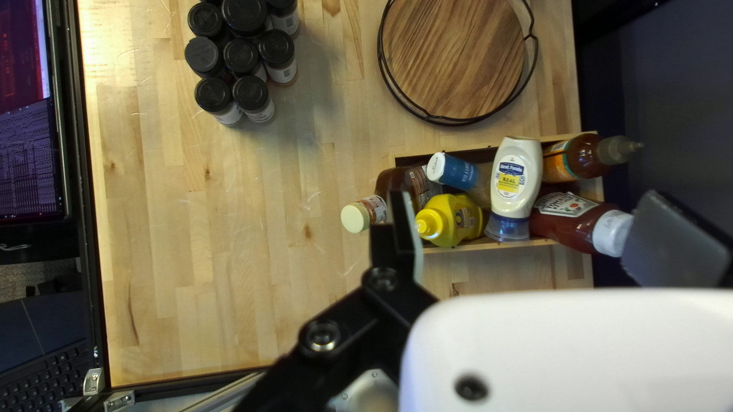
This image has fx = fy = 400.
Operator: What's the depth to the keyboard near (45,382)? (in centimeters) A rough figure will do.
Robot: 75 cm
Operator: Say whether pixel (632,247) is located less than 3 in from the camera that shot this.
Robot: No
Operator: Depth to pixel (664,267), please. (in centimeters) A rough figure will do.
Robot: 14 cm
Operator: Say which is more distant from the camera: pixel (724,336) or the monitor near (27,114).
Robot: The monitor near (27,114)
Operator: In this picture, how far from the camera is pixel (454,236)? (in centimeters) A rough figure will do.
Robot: 53 cm
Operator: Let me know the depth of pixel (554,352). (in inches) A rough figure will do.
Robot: 3 in
